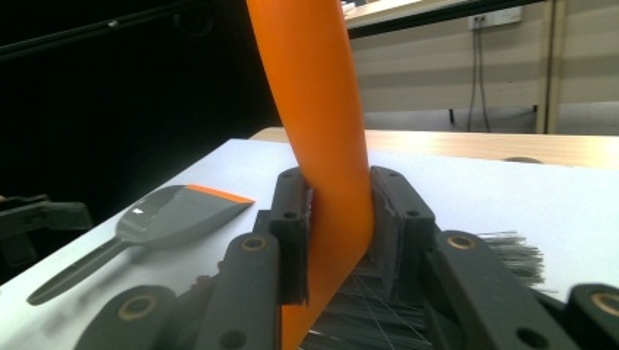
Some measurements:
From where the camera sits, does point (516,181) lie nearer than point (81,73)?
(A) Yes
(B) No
A
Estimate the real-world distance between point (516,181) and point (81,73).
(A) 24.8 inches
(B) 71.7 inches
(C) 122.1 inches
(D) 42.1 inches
D
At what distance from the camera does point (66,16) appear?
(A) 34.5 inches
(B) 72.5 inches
A
